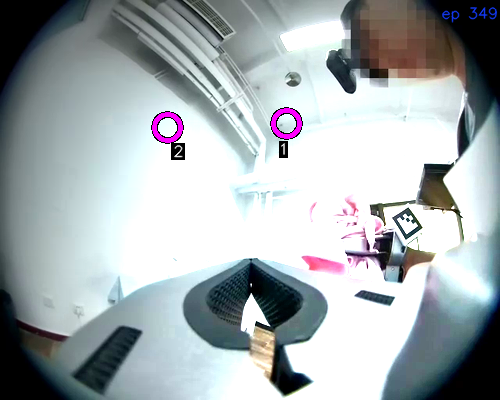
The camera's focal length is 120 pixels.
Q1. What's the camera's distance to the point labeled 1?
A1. 188 centimeters.

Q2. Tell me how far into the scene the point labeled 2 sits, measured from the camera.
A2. 95 centimeters.

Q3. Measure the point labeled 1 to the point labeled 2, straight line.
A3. 190 centimeters.

